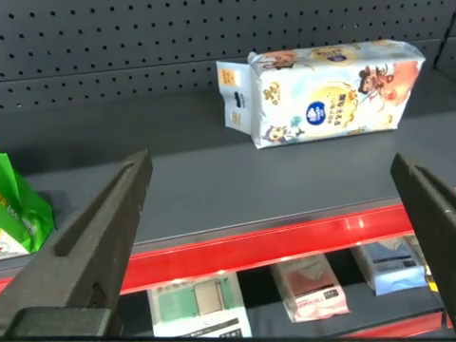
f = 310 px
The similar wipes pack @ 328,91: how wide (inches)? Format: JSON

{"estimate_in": 4.4}

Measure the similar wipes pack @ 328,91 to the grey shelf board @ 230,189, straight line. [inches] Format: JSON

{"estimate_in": 6.3}

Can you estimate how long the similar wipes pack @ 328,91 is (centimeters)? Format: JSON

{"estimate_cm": 23.9}

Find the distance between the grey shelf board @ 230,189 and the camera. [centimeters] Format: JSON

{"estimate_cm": 36.1}

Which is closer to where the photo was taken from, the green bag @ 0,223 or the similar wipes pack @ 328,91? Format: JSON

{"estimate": "green bag"}

